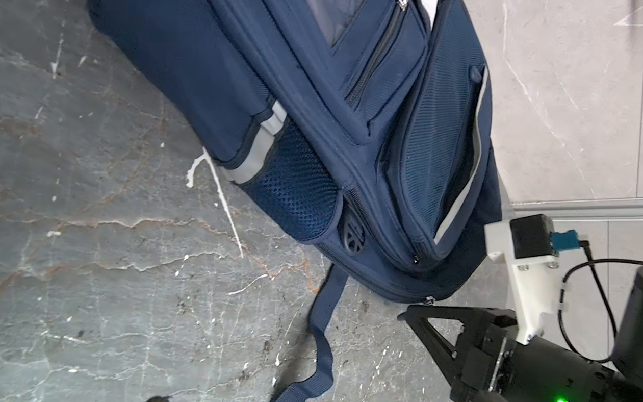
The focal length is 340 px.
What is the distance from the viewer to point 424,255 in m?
0.306

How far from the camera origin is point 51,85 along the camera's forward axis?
0.507 ft

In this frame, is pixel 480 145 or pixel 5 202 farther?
pixel 480 145

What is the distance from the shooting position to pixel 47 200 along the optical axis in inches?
5.89

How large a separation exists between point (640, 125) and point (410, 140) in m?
0.562

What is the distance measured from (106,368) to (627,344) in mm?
294

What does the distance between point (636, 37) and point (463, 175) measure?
14.02 inches

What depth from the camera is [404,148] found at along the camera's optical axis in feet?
0.846

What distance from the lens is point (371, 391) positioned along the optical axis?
0.329m

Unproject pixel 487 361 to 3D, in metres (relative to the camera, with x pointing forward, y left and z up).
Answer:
(0.245, -0.123, -0.111)

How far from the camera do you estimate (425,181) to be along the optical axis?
28.5 centimetres

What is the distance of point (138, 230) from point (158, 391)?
3.22 inches

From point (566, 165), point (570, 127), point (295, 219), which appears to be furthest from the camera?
point (566, 165)

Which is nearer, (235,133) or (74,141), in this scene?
(74,141)

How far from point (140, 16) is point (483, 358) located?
0.287 metres

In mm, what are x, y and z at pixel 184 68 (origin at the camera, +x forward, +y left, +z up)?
(167, 65, 58)

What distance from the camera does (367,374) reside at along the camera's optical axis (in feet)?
1.067

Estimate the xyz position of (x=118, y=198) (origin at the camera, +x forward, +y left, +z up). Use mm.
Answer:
(171, 101, 1)

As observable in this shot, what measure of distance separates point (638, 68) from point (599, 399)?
0.501 m

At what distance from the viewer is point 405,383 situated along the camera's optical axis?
384 mm

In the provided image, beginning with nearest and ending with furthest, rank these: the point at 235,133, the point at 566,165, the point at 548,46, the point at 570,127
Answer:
the point at 235,133, the point at 548,46, the point at 570,127, the point at 566,165

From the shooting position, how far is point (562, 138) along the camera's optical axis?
645 millimetres
